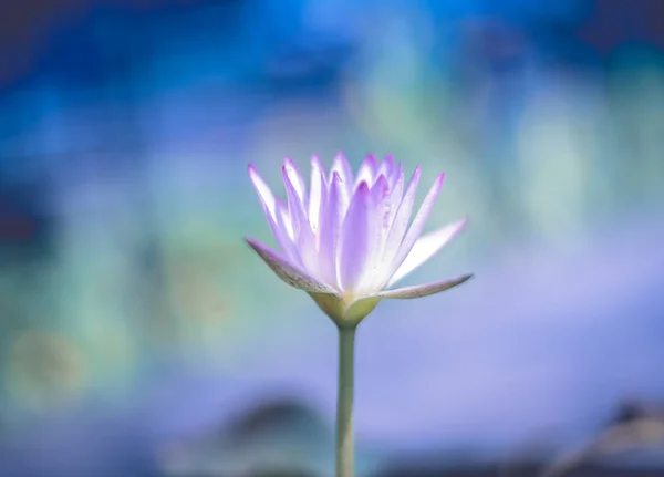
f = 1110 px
depth from camera for the white petal near column 398, row 227
In millimeters, please.
=> 526 mm
depth from camera for the white and purple petal near column 354, row 240
In millimeters, please.
=> 510 mm
What is the depth value of the lotus flower? In millimeters, please.
=> 509 mm
In this picture, how far from the camera is point column 353, row 234? In millimeters, please.
=> 509 mm
